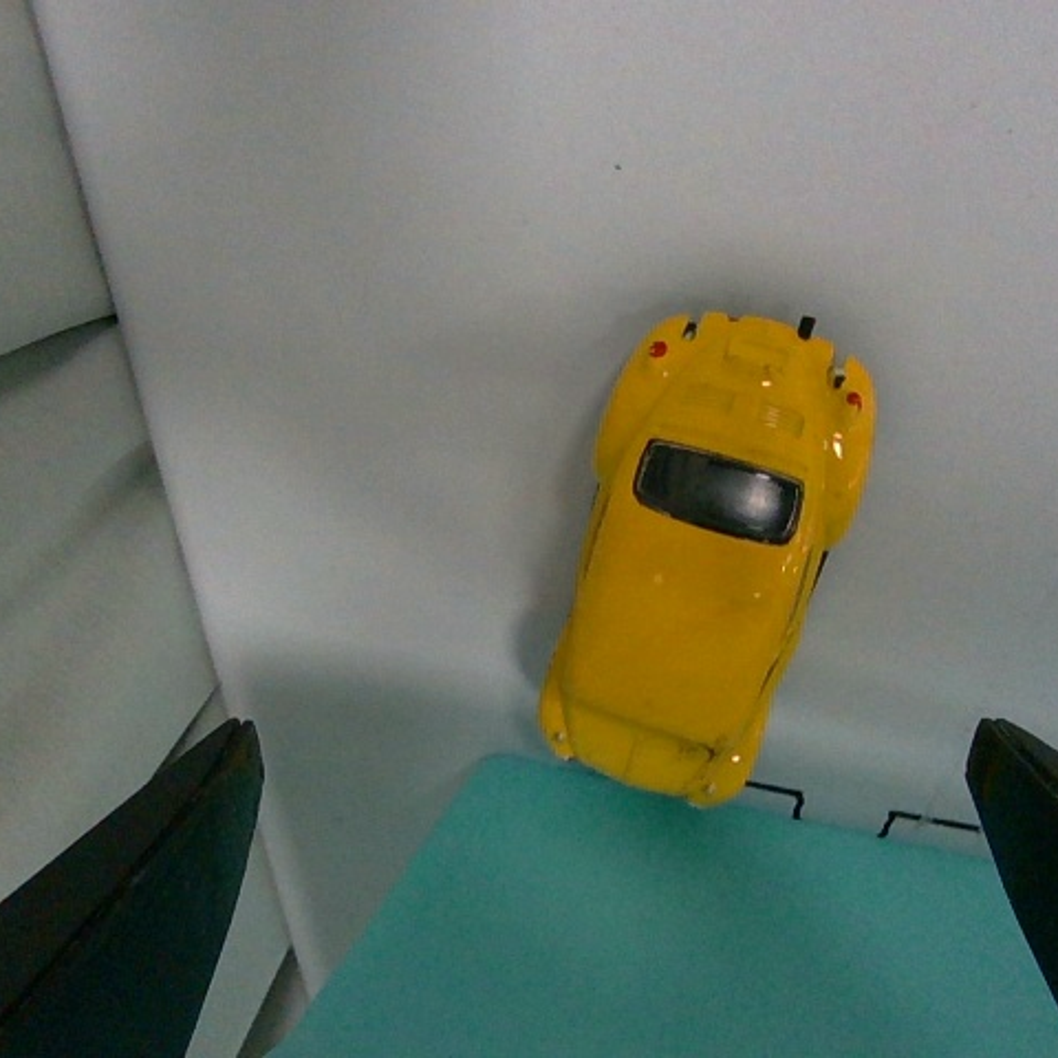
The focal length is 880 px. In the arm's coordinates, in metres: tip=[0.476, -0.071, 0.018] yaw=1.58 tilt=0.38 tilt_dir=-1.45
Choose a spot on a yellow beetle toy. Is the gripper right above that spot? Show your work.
Yellow beetle toy: pixel (710, 563)
Where the gripper would land: (690, 523)
Gap right in the picture ≈ 0.004 m
Gap up in the picture ≈ -0.006 m
Picture right, in the arm's axes = (cos(yaw), sin(yaw)) = (cos(1.58), sin(1.58)) = (-0.009, 1.000)
Picture up, in the arm's axes = (-sin(yaw), cos(yaw)) = (-1.000, -0.009)
Move = gap right × picture right + gap up × picture up = 0.004 × (-0.009, 1.000) + (-0.006) × (-1.000, -0.009) = (0.006, 0.004) m
Target = tip + move = (0.476, -0.071) + (0.006, 0.004) = (0.482, -0.067) m
Length of the move = √(0.006² + 0.004²) = 0.007 m
Lined up (within 0.02 m)? 0.007 < 0.02, so yes
